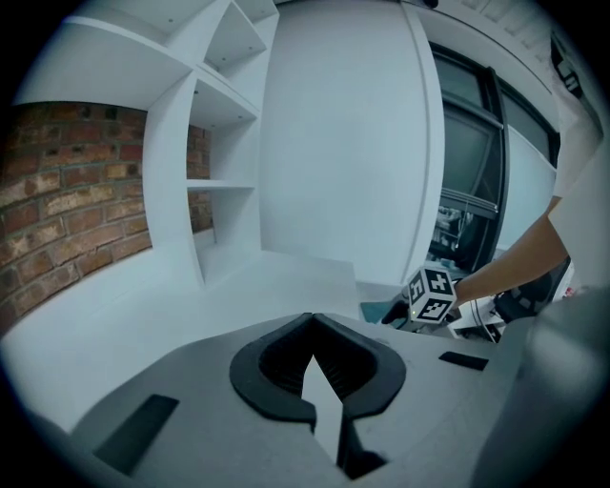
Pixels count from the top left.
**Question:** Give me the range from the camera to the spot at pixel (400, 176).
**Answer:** 60.1 cm

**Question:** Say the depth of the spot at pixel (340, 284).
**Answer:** 38.9 cm

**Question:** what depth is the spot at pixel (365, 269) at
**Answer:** 79.3 cm

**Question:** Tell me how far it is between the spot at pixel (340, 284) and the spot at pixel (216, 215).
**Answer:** 52.8 cm

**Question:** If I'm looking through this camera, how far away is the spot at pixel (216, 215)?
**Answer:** 52.1 cm

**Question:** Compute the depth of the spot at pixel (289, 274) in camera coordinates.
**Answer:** 41.9 cm

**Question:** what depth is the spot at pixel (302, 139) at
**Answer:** 62.9 cm

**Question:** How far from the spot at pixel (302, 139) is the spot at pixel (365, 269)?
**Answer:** 77.8 cm

